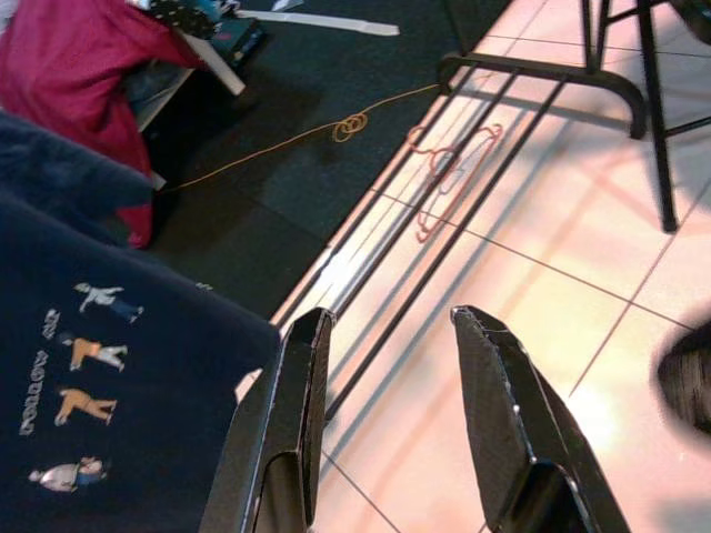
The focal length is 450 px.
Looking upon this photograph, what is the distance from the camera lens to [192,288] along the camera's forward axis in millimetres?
512

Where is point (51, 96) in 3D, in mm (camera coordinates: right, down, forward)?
(-783, -428, 1144)

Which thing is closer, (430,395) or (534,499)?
(534,499)

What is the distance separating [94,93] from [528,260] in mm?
1137

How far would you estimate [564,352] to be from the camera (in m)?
0.736

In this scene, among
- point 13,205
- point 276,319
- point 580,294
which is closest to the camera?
point 13,205

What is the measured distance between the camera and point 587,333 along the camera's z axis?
73.5 centimetres

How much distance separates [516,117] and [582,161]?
0.647 feet

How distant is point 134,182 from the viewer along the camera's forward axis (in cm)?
46.6

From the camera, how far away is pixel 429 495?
721 millimetres

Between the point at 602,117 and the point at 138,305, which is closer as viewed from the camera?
the point at 138,305

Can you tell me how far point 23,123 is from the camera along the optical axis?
390mm

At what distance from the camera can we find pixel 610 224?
0.802 m

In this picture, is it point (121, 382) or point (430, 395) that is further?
point (430, 395)

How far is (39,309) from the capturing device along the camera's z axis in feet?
1.236

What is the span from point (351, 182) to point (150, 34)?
2.129 ft

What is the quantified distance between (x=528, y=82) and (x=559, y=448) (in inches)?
44.26

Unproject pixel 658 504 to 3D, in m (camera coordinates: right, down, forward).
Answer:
(0.394, 0.318, 0.598)

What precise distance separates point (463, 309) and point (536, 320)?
730 mm

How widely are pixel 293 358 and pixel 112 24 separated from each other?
1.402 meters

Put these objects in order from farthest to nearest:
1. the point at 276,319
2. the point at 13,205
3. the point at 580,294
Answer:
1. the point at 276,319
2. the point at 580,294
3. the point at 13,205

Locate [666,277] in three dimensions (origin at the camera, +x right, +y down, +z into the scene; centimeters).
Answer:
(49.0, 2.0, 72.4)

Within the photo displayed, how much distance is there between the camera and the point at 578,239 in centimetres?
81.5
